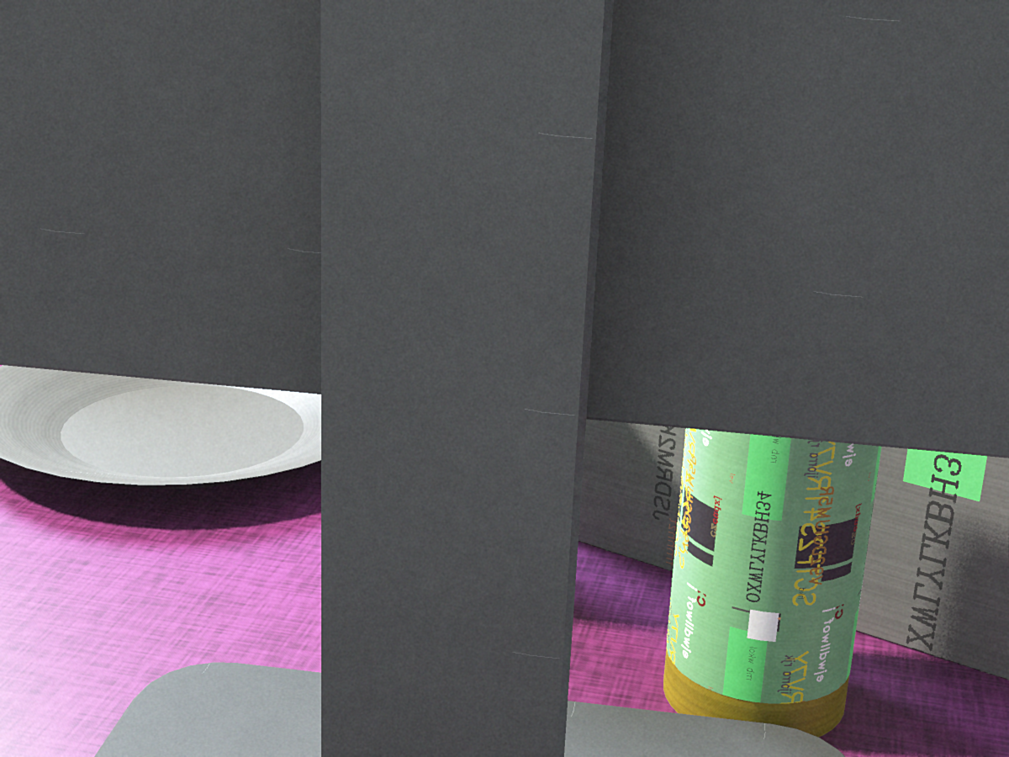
> is the spot at (513, 190) further away than 50 centimeters from cam
True or false?
false
> Along the viewing direction, how far away is the spot at (388, 92) (cm)?
30.1 centimeters
> Say the depth of the spot at (649, 308). Give it in cm.
33.7 centimeters
> In the actual world, the spot at (449, 750) is how far from the spot at (513, 190) (cm)?
13.3 centimeters
